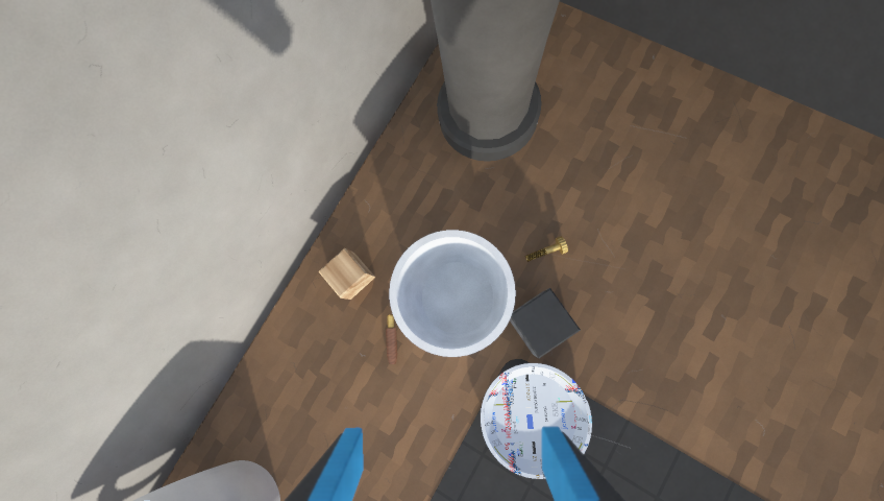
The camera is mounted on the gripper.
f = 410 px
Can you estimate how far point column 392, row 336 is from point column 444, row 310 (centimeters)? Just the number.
4.8

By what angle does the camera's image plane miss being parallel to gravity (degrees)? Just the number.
79

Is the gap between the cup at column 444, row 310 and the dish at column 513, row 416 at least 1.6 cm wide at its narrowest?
Yes

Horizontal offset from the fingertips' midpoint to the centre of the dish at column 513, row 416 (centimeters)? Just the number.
5.9

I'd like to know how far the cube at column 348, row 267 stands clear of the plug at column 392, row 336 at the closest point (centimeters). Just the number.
3.3

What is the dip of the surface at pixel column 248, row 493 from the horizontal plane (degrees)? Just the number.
84

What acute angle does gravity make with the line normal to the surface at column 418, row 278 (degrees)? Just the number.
81

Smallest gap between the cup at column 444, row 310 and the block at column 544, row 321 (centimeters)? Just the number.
0.3

